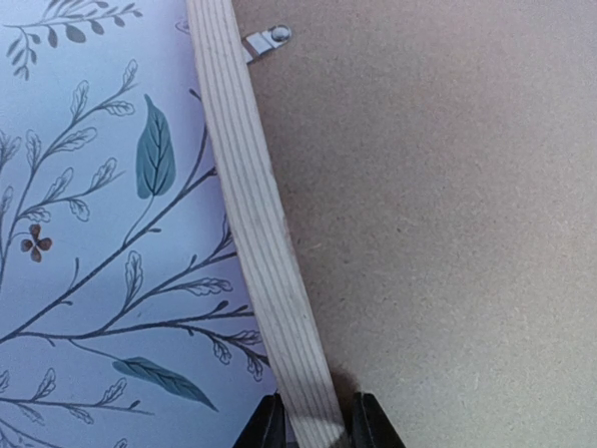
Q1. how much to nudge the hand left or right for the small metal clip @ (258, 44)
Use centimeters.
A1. 2.1 centimeters to the left.

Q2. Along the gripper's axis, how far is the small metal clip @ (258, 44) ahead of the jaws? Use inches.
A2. I'd say 2.3 inches.

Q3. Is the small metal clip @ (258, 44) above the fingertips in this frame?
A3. Yes.

